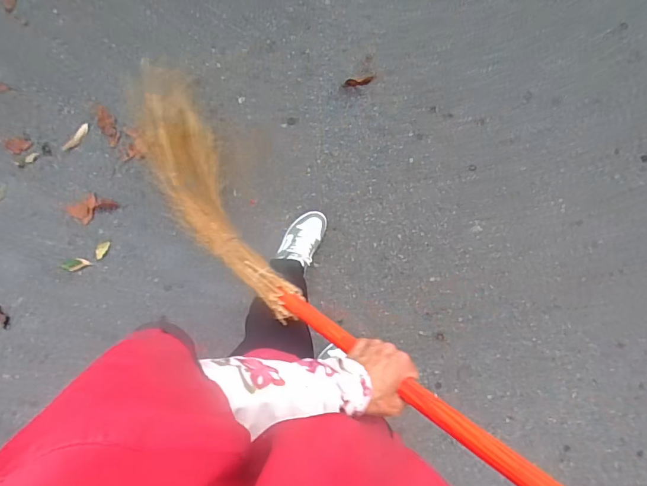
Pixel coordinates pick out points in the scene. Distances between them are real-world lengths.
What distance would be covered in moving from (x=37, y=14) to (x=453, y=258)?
1348 millimetres

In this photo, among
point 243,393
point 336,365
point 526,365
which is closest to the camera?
point 243,393

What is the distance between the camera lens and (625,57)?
1.184 m

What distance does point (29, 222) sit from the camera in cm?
117.2

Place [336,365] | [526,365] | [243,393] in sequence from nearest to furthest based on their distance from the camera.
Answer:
1. [243,393]
2. [336,365]
3. [526,365]

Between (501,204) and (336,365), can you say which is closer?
(336,365)

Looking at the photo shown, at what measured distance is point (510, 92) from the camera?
118.4 cm

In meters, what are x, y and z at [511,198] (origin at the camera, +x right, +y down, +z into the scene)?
(0.525, -0.125, 1.184)

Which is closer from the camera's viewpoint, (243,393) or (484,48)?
(243,393)

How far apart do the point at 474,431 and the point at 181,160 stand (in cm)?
87.4

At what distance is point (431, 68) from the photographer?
1.180 meters

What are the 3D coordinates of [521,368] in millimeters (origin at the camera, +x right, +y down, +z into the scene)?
(550, 348, 1173)

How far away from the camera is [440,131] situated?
1184 millimetres

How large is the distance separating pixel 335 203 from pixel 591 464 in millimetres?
999

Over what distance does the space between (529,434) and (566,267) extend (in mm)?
472

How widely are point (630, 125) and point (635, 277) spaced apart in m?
0.425

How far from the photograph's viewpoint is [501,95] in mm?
1185

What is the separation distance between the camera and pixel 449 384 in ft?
3.828

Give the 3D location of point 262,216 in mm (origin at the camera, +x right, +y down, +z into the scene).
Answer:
(-172, -74, 1185)

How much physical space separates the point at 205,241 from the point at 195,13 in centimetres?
71.8

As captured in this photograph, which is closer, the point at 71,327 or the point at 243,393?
the point at 243,393

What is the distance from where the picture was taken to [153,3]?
1.185 metres

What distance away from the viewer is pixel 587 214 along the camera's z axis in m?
1.186
